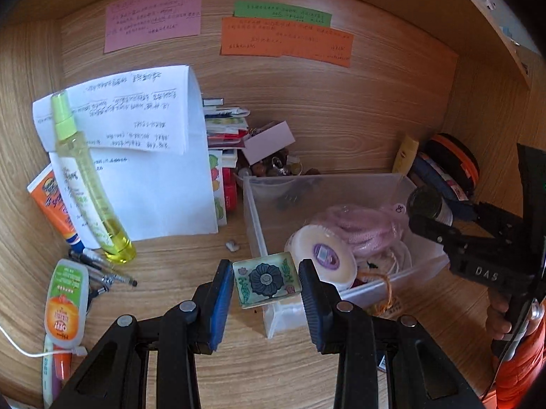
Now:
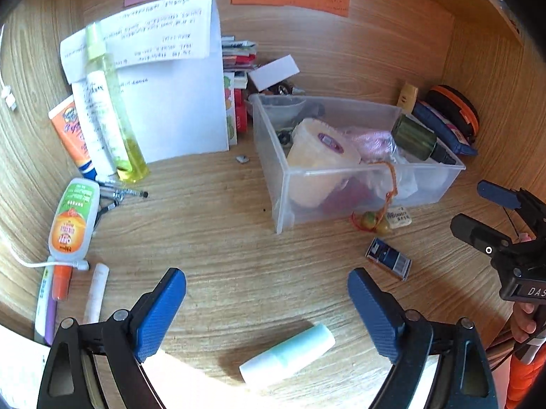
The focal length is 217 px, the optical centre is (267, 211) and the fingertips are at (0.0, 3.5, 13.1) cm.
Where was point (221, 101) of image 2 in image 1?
[207, 185]
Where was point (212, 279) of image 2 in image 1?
[207, 382]
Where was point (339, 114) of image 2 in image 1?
[334, 189]
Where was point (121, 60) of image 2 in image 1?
[94, 140]
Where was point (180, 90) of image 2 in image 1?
[163, 173]
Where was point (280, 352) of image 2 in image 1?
out of view
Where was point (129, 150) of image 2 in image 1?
[113, 235]
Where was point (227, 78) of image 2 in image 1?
[214, 156]
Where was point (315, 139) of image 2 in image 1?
[310, 256]
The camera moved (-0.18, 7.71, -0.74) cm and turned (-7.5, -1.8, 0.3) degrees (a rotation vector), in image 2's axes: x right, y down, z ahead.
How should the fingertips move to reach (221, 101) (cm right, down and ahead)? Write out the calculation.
Match in image 1: (207, 185)
Lens distortion: too large to triangulate
Estimated depth ≈ 23.9 cm
Right of the camera ≈ -5.7 cm
Down from the camera ≈ -13.5 cm
From the fingertips = (right, down, depth) - fingertips = (-5.7, -13.5, 23.9) - (0.0, 3.5, 13.1) = (-5.7, -17.0, 10.8) cm
Between the fingers? no
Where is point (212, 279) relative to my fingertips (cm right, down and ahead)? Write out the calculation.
Match in image 1: (207, 382)
Lens distortion: too large to triangulate
Estimated depth ≈ 17.5 cm
Right of the camera ≈ -4.7 cm
Down from the camera ≈ 5.9 cm
From the fingertips = (right, down, depth) - fingertips = (-4.7, 5.9, 17.5) - (0.0, 3.5, 13.1) = (-4.7, 2.4, 4.4) cm
Between the fingers? no
